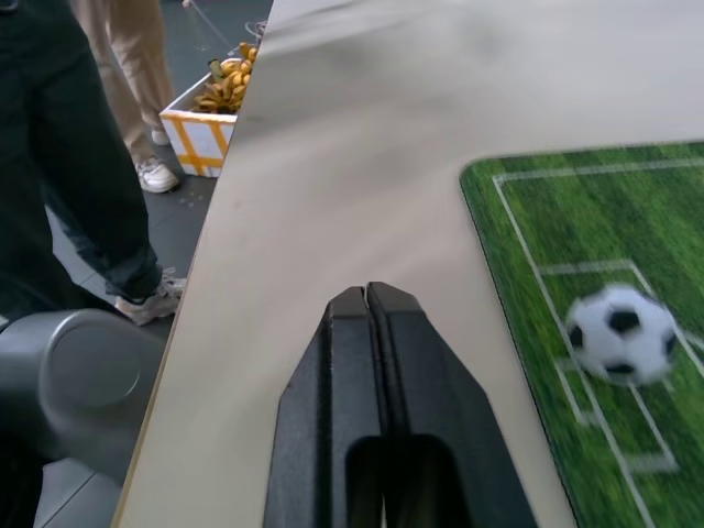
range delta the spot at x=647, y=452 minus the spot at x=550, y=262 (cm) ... -3.8
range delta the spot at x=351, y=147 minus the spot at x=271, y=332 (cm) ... 6.0
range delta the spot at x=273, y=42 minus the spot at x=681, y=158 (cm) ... 11.1
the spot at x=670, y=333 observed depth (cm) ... 10.1
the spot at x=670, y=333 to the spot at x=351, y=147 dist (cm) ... 13.1
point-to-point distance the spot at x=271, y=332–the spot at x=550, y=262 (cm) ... 8.8
